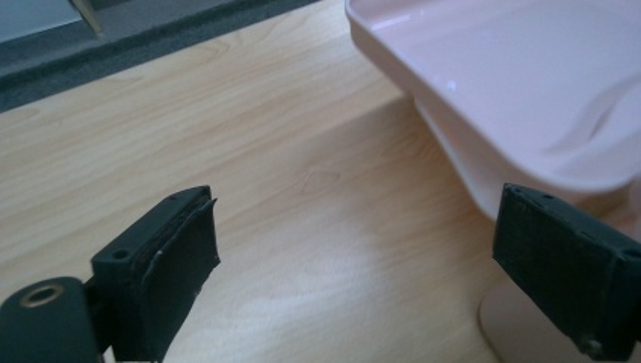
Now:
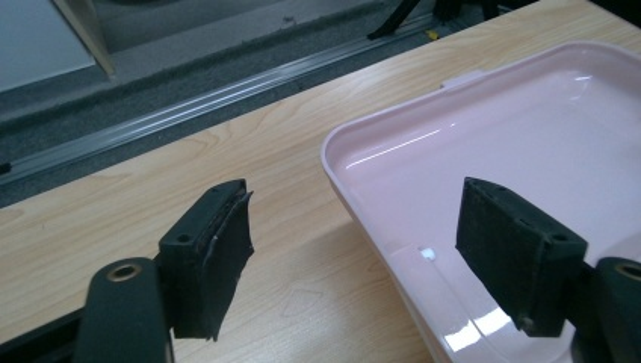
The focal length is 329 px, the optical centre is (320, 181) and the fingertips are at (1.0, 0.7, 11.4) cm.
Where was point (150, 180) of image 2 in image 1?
[164, 82]
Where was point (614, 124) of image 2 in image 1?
out of view
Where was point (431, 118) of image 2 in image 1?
out of view
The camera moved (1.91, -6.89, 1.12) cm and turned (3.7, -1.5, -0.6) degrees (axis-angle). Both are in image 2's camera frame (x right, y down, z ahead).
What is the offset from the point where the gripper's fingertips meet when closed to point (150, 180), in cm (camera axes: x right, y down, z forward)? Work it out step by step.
Match in image 1: (164, 82)
Lens distortion: small
Corrected for the turn = (164, 82) rotated by (-3.7, 1.5, 0.6) degrees = (178, 104)
Disparity in y = 104 - 180 = -76 px
Pixels from centre = 104 - 181 = -77 px
Depth = (focal length * move down - pixels from centre * move ahead) / disparity = (329 * (-6.89) - (-77) * 1.12) / (-76) = (-2266.81 - (-86.24)) / (-76) = -2180.57 / (-76) = 28.7 cm
Right of the camera ≈ -15.0 cm
Down from the camera ≈ -0.1 cm
Offset = (right, down, depth) - fingertips = (-15.0, -0.1, 28.7) - (1.0, 0.7, 11.4) = (-16.0, -0.8, 17.3) cm
Between the fingers? no
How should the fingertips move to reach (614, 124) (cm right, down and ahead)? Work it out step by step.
Match in image 1: out of view, so can't triangulate
Estimated depth ≈ 20.4 cm
Right of the camera ≈ 18.4 cm
Down from the camera ≈ -3.6 cm
Offset = (right, down, depth) - fingertips = (18.4, -3.6, 20.4) - (1.0, 0.7, 11.4) = (17.4, -4.3, 9.0) cm
Between the fingers? no
